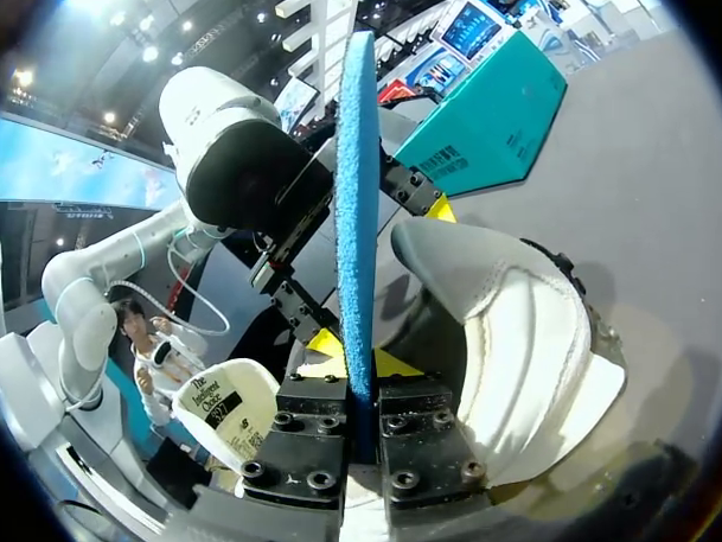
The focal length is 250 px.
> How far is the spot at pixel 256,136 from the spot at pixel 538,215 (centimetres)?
About 25.6 centimeters
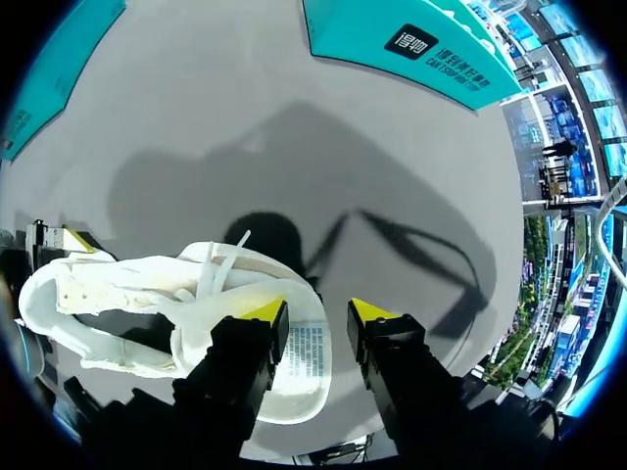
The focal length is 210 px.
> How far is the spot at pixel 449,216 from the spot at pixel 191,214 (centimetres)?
About 31.8 centimeters
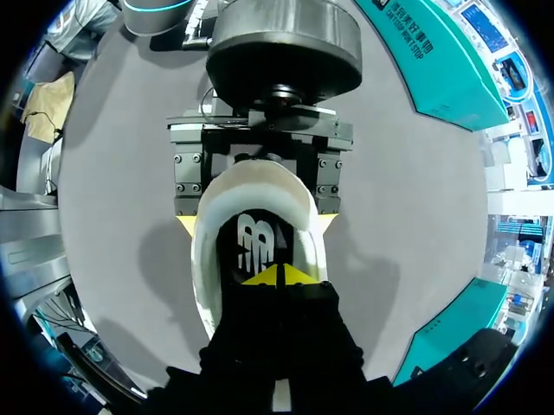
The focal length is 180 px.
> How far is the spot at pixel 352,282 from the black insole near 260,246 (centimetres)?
About 13.1 centimeters
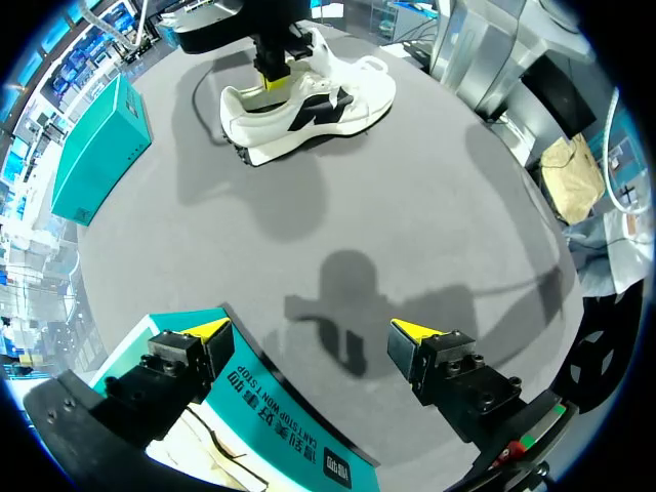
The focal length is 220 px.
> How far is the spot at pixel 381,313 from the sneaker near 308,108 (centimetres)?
About 28.6 centimeters
